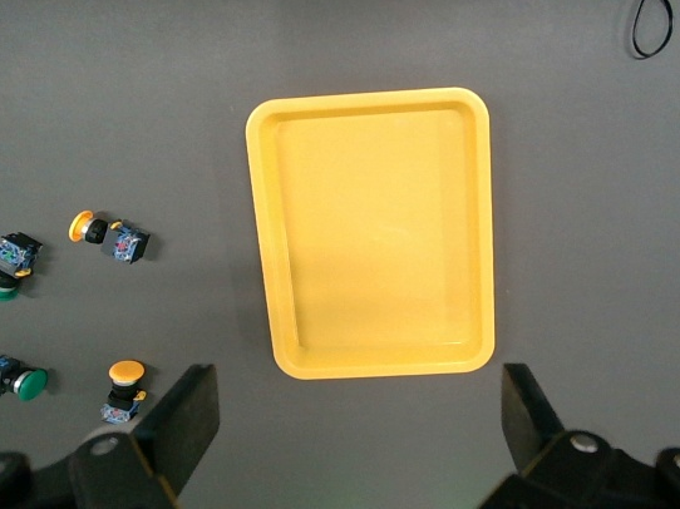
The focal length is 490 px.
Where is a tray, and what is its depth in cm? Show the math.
Location: (371, 182)
Edges: (365, 93), (381, 375)
Apparent span = √((381 - 365)² + (375 - 93)²) = 282 px
Real span ≈ 33.4 cm
Depth = focal length · real span / apparent span = 490 · 33.4 / 282 = 58.0 cm
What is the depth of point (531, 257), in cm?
57.7
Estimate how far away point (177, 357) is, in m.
0.627
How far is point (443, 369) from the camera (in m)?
0.585
